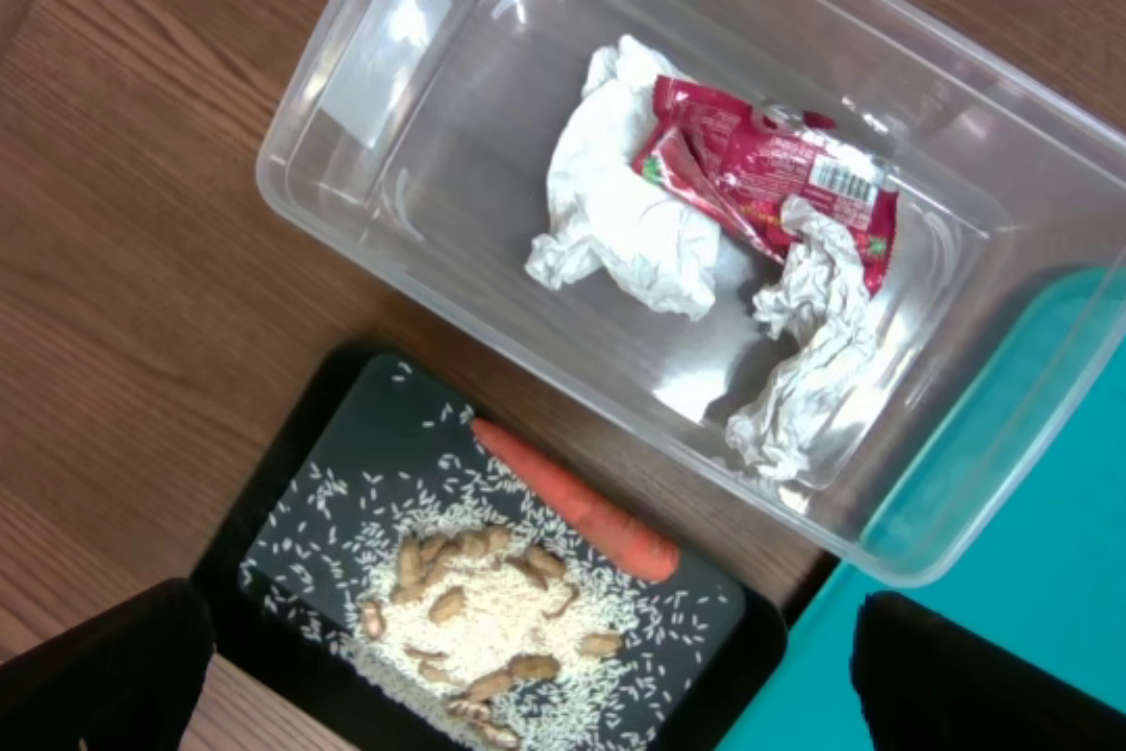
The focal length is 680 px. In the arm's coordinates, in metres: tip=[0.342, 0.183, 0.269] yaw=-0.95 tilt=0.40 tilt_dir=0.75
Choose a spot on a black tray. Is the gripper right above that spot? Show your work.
Black tray: pixel (376, 424)
Where the gripper would land: (558, 412)
Error right in the image ≈ -0.100 m
Error up in the image ≈ -0.008 m
Image right, in the arm's axes = (cos(yaw), sin(yaw)) = (cos(-0.95), sin(-0.95)) = (0.582, -0.813)
Image up, in the arm's axes = (-sin(yaw), cos(yaw)) = (0.813, 0.582)
Move = error right × image right + error up × image up = -0.100 × (0.582, -0.813) + (-0.008) × (0.813, 0.582) = (-0.065, 0.077) m
Target = tip + move = (0.342, 0.183) + (-0.065, 0.077) = (0.277, 0.260) m
Distance to move = √((-0.065)² + 0.077²) = 0.101 m
Lined up (within 0.02 m)? 0.101 ≥ 0.02, so no
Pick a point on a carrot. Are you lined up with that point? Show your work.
Carrot: pixel (637, 549)
Where the gripper would land: (558, 412)
Error right in the image ≈ 0.041 m
Error up in the image ≈ -0.066 m
Image right, in the arm's axes = (cos(yaw), sin(yaw)) = (cos(-0.95), sin(-0.95)) = (0.582, -0.813)
Image up, in the arm's axes = (-sin(yaw), cos(yaw)) = (0.813, 0.582)
Move = error right × image right + error up × image up = 0.041 × (0.582, -0.813) + (-0.066) × (0.813, 0.582) = (-0.030, -0.072) m
Target = tip + move = (0.342, 0.183) + (-0.030, -0.072) = (0.312, 0.111) m
Distance to move = √((-0.030)² + (-0.072)²) = 0.078 m
Lined up (within 0.02 m)? 0.078 ≥ 0.02, so no
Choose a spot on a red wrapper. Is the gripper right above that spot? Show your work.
Red wrapper: pixel (737, 159)
Where the gripper would land: (558, 412)
Error right in the image ≈ 0.081 m
Error up in the image ≈ 0.123 m
Image right, in the arm's axes = (cos(yaw), sin(yaw)) = (cos(-0.95), sin(-0.95)) = (0.582, -0.813)
Image up, in the arm's axes = (-sin(yaw), cos(yaw)) = (0.813, 0.582)
Move = error right × image right + error up × image up = 0.081 × (0.582, -0.813) + 0.123 × (0.813, 0.582) = (0.147, 0.006) m
Target = tip + move = (0.342, 0.183) + (0.147, 0.006) = (0.489, 0.189) m
Distance to move = √(0.147² + 0.006²) = 0.147 m
Lined up (within 0.02 m)? 0.147 ≥ 0.02, so no
